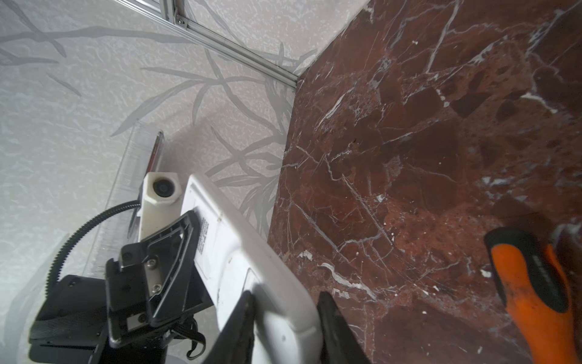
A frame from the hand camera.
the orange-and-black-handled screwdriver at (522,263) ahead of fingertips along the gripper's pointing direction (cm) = 3
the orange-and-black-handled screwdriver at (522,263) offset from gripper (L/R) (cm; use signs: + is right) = 16
